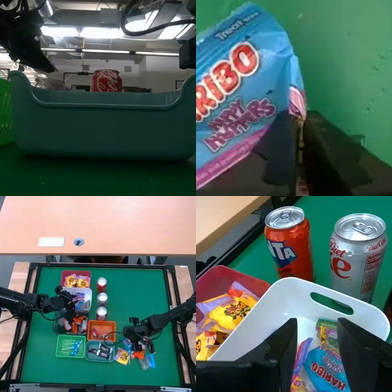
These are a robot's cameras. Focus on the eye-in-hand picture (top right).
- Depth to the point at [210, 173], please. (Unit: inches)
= 4.2
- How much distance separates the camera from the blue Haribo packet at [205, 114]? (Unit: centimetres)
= 10.5
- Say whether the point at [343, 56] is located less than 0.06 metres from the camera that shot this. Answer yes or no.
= no
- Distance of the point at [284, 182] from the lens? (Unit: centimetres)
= 6.2
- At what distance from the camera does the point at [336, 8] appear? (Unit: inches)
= 4.6
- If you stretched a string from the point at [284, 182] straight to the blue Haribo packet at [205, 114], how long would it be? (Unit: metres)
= 0.053
